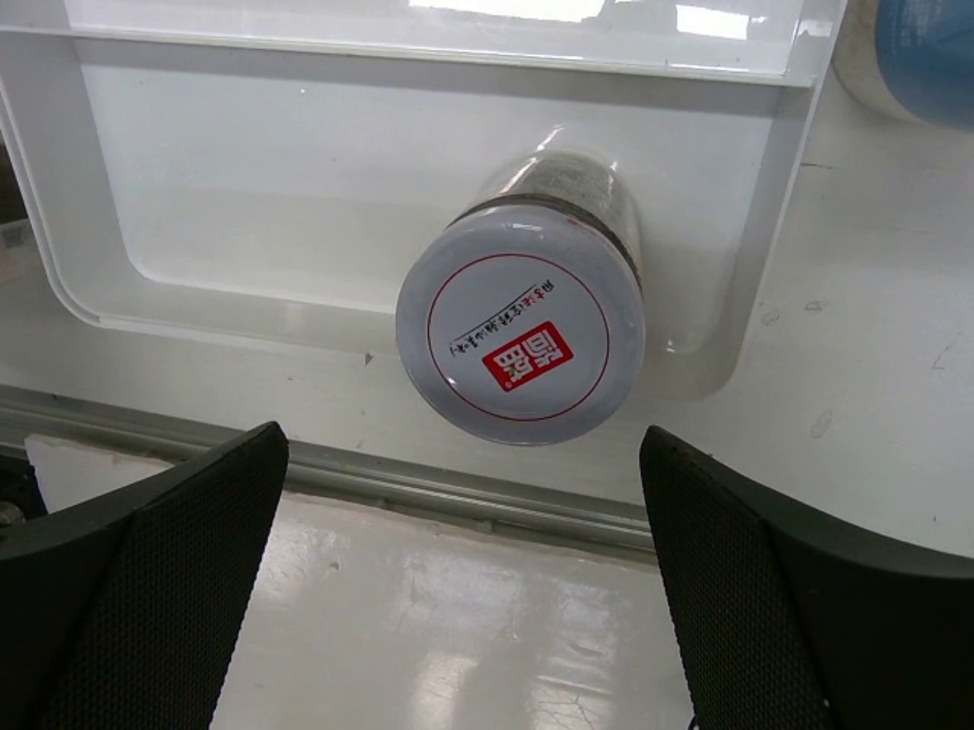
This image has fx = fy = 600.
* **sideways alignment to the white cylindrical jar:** 1.4 centimeters right.
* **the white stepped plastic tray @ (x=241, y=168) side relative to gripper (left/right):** Left.
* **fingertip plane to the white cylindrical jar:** 1.6 centimeters.
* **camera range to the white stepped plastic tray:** 23.8 centimeters.
